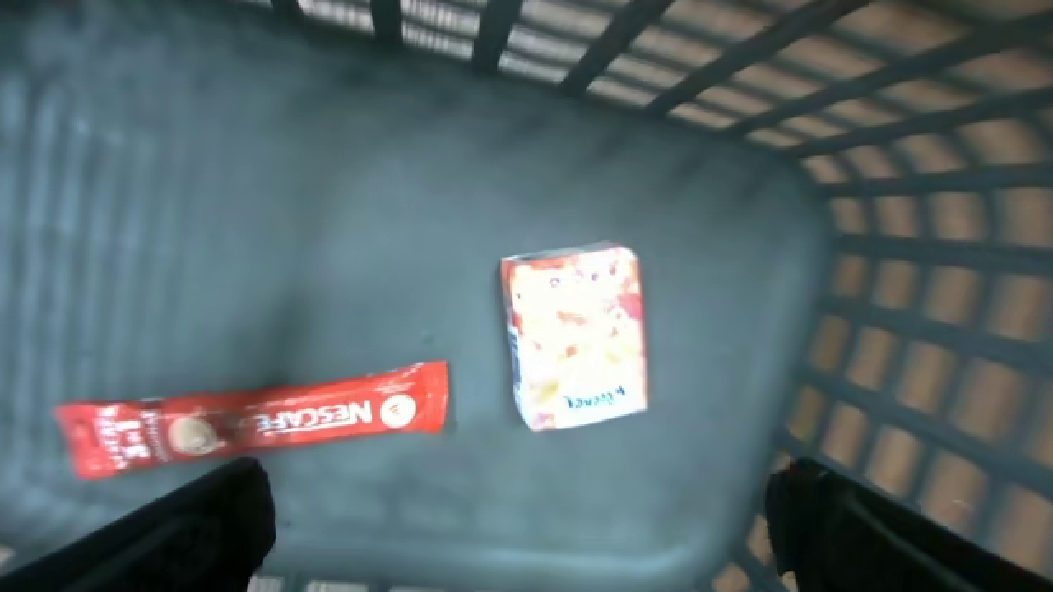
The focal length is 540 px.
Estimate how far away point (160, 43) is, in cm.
20.0
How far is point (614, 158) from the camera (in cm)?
23.3
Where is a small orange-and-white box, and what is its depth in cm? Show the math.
Location: (573, 336)
Endpoints: (567, 249), (586, 422)
Span in pixels = sqrt((586 - 567)**2 + (422 - 249)**2) = 174 px
Actual span ~ 7.6 cm
Distance = focal length * actual span / span in pixels = 540 * 7.6 / 174 = 23.6 cm
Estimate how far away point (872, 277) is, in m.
0.226
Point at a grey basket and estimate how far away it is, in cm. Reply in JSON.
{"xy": [922, 247], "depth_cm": 20.2}
